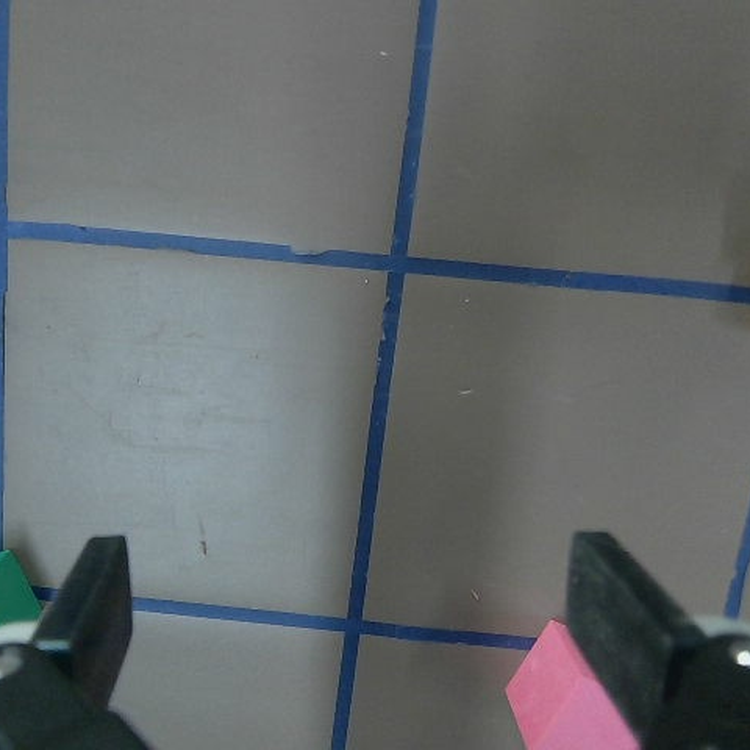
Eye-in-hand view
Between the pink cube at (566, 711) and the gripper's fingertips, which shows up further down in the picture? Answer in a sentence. The pink cube at (566, 711) is further down in the picture.
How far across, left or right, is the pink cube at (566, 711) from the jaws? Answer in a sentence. Measured left/right from the fingertips, the pink cube at (566, 711) sits 5.3 in right.
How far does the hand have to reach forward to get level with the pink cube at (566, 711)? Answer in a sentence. The fingertips would come level with the pink cube at (566, 711) after a forward move of 8.3 in.
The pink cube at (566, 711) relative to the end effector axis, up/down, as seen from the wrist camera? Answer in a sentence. For the arm to point straight at the pink cube at (566, 711), its up/down shift in the gripper's own frame is 7.7 in down.
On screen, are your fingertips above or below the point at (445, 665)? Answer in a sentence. In the camera image, the fingertips are above the point at (445, 665).
